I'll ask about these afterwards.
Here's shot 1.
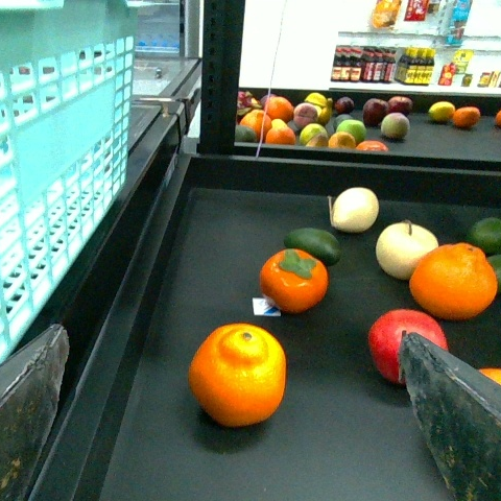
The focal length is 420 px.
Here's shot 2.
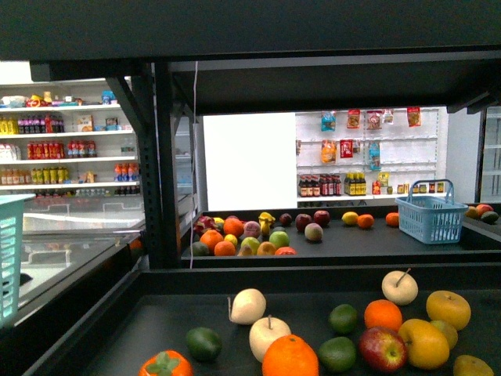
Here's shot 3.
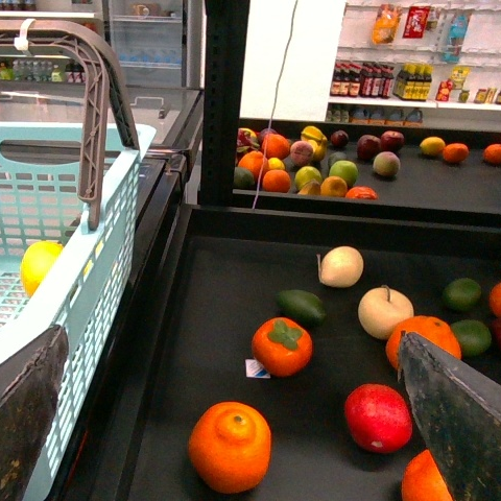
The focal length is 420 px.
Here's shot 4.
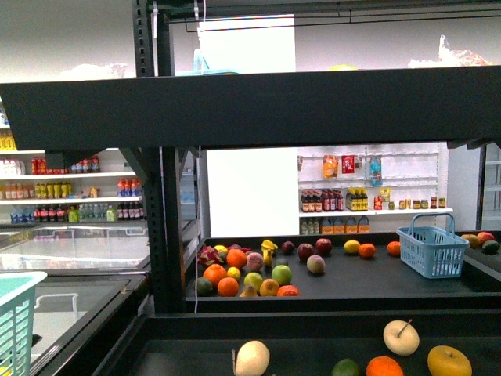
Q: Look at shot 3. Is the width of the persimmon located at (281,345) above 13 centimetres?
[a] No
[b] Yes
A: [a]
